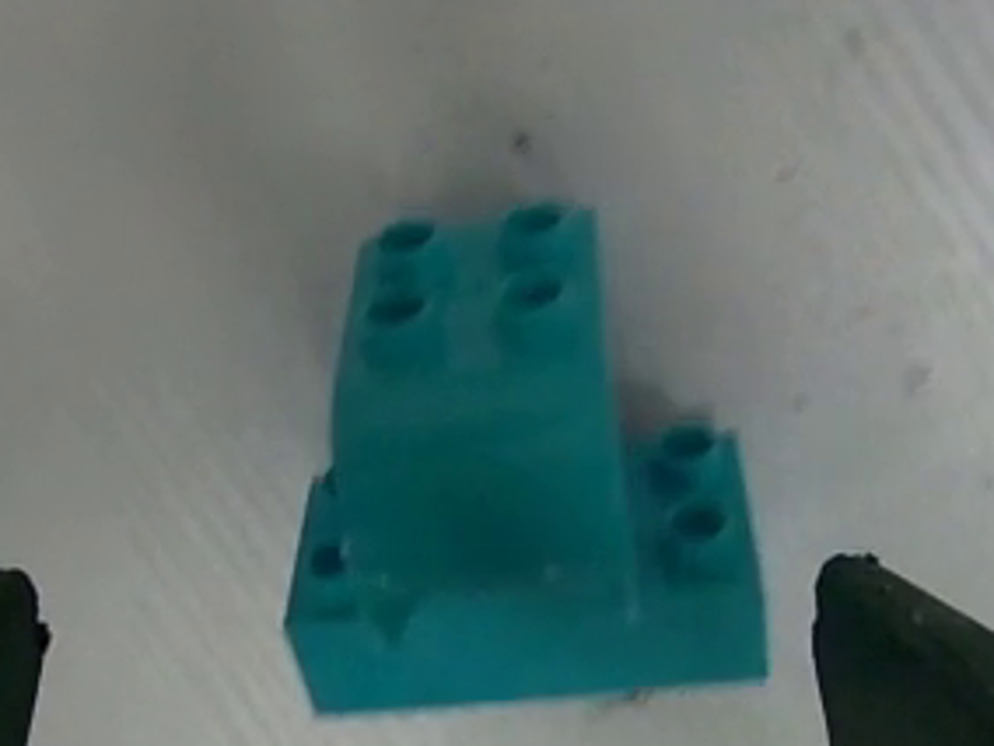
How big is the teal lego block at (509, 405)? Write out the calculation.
Real span ≈ 6.2 cm
Edge pixels: (495, 222), (532, 697)
Span in the image = sqrt((532 - 495)^2 + (697 - 222)^2) = 476 px
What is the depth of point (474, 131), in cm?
20.2
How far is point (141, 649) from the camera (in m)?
0.23
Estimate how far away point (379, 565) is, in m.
0.16
